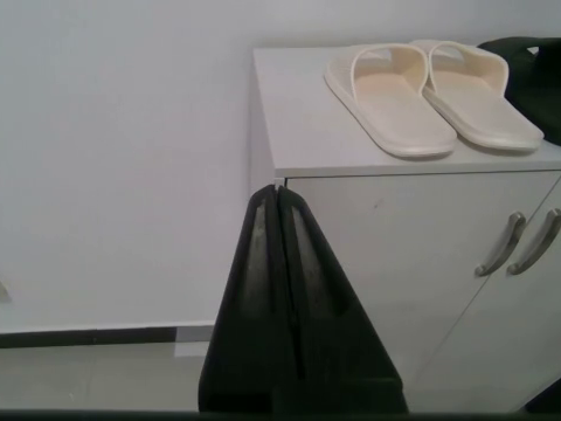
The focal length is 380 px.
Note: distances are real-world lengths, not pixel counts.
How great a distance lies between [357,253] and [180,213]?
1.453 feet

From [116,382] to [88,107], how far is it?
0.746 meters

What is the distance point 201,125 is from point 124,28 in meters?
0.187

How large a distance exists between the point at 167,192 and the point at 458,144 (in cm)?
52.0

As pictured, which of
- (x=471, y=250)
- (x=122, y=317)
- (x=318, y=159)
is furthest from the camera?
(x=122, y=317)

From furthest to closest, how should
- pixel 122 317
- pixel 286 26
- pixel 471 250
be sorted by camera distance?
pixel 122 317
pixel 286 26
pixel 471 250

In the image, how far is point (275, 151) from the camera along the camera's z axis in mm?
353

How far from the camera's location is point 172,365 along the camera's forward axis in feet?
3.364

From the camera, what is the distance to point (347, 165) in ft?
1.142

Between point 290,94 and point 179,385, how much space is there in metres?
0.862

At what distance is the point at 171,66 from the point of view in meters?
0.577

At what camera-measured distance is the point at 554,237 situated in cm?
44.5

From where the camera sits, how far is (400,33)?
611 mm

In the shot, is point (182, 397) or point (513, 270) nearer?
point (513, 270)

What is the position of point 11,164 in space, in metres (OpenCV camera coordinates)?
(-0.484, -0.083, 0.637)

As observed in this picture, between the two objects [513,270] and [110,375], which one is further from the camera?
[110,375]

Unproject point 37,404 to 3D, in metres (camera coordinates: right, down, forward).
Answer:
(-0.579, 0.463, 0.845)

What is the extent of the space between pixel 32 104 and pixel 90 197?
0.648 ft

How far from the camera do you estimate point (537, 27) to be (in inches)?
25.59

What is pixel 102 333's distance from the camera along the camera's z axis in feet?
3.280

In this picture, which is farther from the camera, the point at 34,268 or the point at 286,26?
the point at 34,268

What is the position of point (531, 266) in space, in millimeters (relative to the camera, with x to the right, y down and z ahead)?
(296, 66, 479)

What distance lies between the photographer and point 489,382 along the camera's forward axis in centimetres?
75.8
